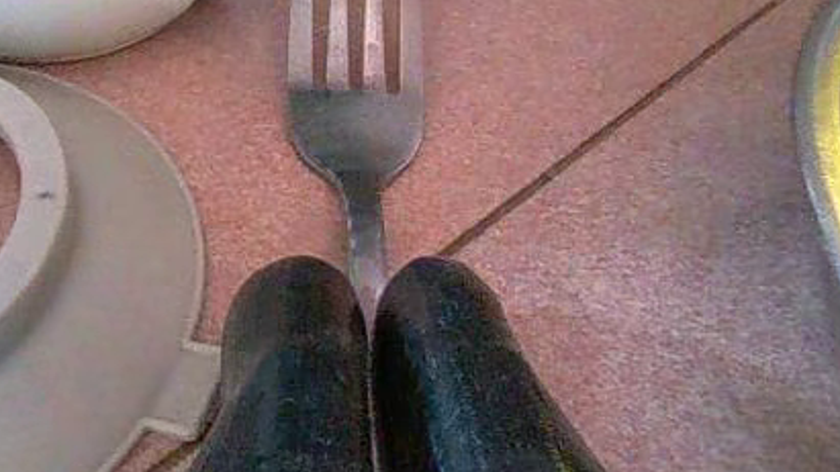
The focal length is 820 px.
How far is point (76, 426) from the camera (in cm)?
10.1
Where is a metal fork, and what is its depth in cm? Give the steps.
Pixel: (356, 127)
Endpoints: (289, 81), (422, 81)
Span in pixels = 422 - 289 = 133 px
Actual span ≈ 2.4 cm
Distance = focal length * actual span / span in pixels = 820 * 2.4 / 133 = 14.8 cm
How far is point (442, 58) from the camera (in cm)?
15.8
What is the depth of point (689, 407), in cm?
11.1
